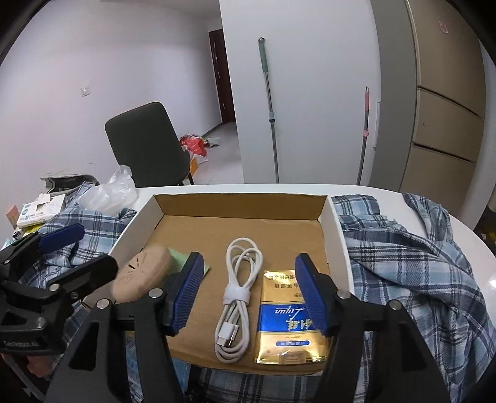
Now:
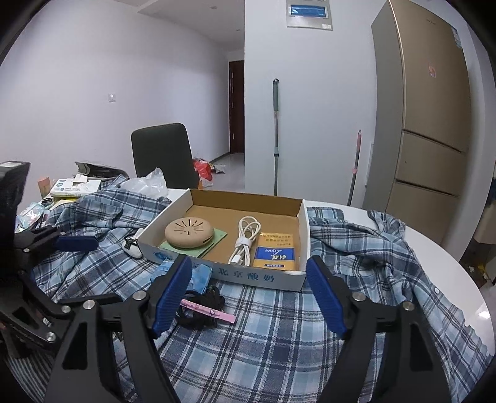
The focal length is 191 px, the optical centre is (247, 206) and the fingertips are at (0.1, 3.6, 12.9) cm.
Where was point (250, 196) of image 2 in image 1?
[244, 196]
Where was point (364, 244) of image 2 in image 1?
[424, 273]
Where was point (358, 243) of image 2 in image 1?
[416, 272]
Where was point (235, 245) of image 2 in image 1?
[223, 299]
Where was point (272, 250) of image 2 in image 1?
[287, 308]
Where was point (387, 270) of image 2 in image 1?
[452, 317]
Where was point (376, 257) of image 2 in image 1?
[442, 297]
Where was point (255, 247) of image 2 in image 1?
[257, 303]
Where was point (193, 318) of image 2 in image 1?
out of view
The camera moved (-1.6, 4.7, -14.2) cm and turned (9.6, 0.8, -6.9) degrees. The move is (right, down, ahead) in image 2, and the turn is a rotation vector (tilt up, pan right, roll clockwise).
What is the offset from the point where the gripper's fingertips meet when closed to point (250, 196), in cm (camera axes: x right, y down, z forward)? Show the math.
In image 1: (244, 196)
Lens distortion: small
Without the rotation = (244, 196) rotated by (-9.6, -0.8, 6.9) degrees = (241, 228)
Parallax in y = 228 − 196 = 32 px
Pixels from centre = 228 − 206 = 22 px
Depth = (focal length × move down − pixels from centre × move ahead) / parallax = (191 × 4.7 − 22 × (-14.2)) / 32 = (897.7 − (-312.4)) / 32 = 1210.1 / 32 = 37.8 cm
Right of the camera ≈ 0.7 cm
Down from the camera ≈ -2.1 cm
From the fingertips = (right, down, depth) − fingertips = (0.7, -2.1, 37.8) − (0.1, 3.6, 12.9) = (0.6, -5.7, 24.9) cm
Between the fingers? no
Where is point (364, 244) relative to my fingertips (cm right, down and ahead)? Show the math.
In image 1: (424, 273)
Lens distortion: too large to triangulate
Depth ≈ 24.4 cm
Right of the camera ≈ 17.6 cm
Down from the camera ≈ 5.6 cm
From the fingertips = (right, down, depth) − fingertips = (17.6, 5.6, 24.4) − (0.1, 3.6, 12.9) = (17.5, 2.0, 11.5) cm
Between the fingers? no
